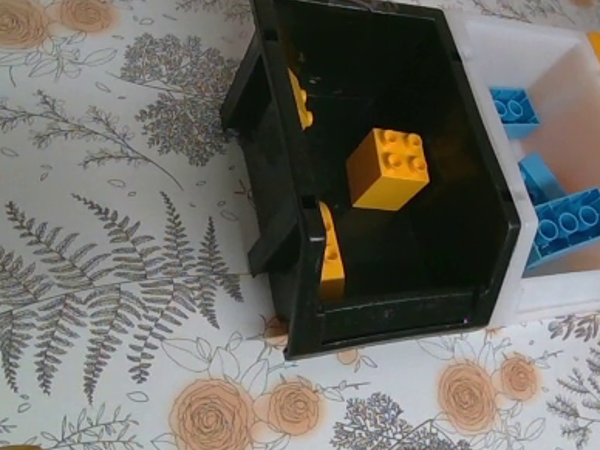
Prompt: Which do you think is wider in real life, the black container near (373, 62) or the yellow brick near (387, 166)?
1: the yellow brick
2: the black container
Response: 2

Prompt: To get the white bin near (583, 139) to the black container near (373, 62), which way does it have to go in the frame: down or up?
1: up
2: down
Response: 1

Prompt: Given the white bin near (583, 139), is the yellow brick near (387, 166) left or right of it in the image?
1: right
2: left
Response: 2

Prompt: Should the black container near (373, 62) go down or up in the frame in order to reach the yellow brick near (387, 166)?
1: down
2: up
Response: 1

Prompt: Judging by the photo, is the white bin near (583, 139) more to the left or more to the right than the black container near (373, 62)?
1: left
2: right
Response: 2

